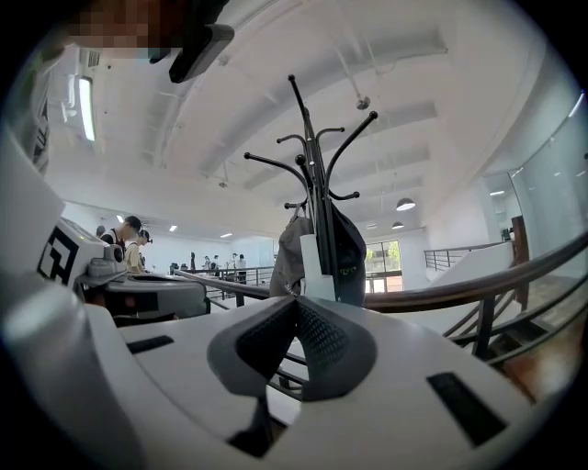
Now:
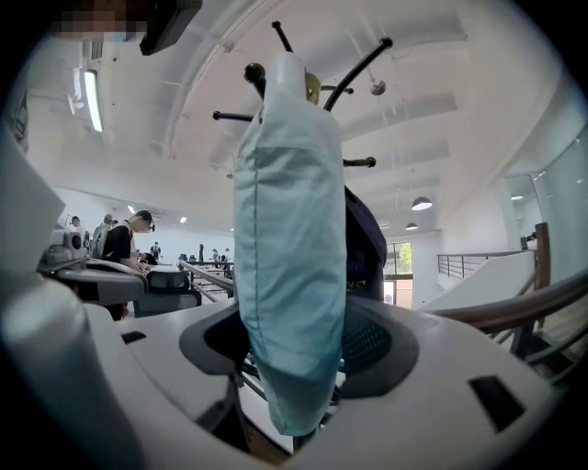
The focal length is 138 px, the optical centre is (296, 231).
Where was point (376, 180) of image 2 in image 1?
[362, 183]
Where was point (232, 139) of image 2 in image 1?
[224, 149]
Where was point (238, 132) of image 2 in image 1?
[229, 142]
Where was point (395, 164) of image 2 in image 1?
[379, 169]
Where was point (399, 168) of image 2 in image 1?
[383, 172]
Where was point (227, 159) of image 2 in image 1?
[218, 167]
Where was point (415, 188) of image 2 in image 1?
[399, 190]
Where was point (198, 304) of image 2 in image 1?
[208, 311]
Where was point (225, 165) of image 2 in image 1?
[216, 174]
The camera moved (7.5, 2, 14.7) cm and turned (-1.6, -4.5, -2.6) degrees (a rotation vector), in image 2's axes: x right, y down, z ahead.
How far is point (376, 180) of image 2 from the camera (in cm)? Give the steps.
Match in image 1: (362, 183)
Lens distortion: too large to triangulate
Estimated depth: about 379.7 cm
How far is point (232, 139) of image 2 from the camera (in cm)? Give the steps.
Match in image 1: (224, 149)
Lens distortion: too large to triangulate
Estimated depth: about 259.3 cm
